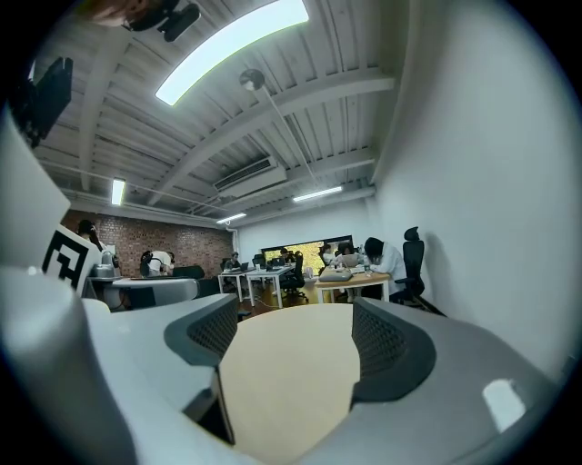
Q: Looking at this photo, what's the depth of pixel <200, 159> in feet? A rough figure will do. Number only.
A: 6
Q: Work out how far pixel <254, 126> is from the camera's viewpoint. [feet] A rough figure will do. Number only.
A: 5
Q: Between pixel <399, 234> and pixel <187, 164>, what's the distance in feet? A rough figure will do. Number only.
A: 13
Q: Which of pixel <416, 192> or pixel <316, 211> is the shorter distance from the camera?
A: pixel <416, 192>
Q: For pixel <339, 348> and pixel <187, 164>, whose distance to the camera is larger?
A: pixel <187, 164>
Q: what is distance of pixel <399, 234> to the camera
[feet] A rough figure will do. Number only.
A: 7
